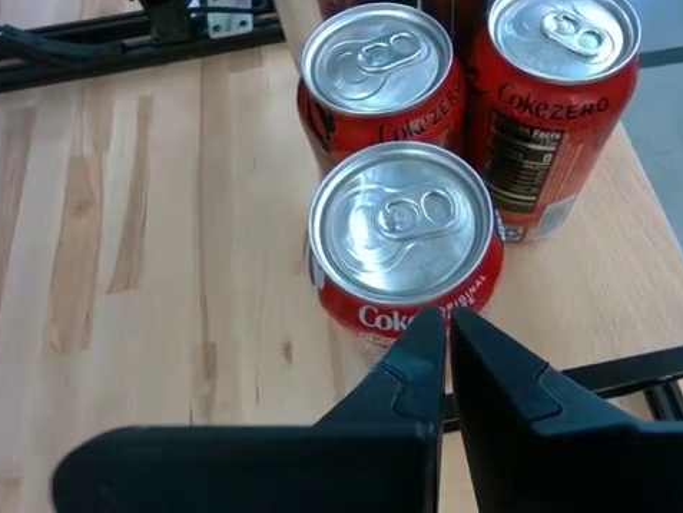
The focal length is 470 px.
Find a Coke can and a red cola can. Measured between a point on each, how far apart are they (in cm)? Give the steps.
Coke can: pixel (380, 92), depth ≈ 15.8 cm
Red cola can: pixel (405, 235), depth ≈ 13.7 cm
Difference across the image ≈ 5.0 cm
Depth difference = 15.8 − 13.7 = 2.1 cm
Distance = √(difference across the image² + depth difference²) = √(5.0² + 2.1²) = 5.4 cm
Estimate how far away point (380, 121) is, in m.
0.155
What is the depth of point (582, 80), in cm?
15.6
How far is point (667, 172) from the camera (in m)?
1.381
